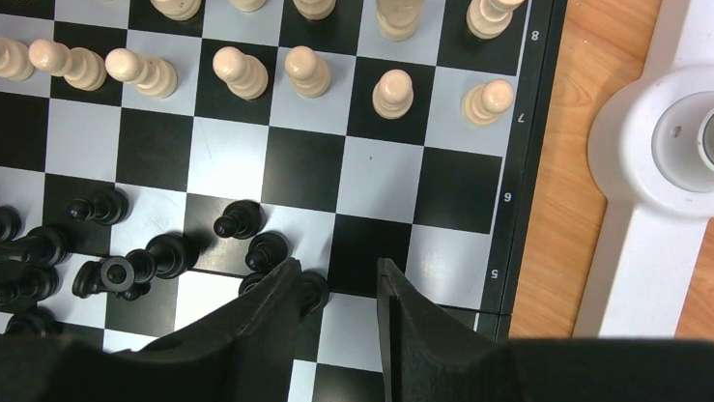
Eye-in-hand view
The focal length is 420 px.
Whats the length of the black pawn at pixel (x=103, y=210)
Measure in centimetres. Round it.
2 cm.
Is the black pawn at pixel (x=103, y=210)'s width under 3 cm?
Yep.
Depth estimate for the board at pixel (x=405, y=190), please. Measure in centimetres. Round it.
17 cm.
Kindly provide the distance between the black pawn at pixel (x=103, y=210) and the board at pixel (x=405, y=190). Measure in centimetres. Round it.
12 cm.
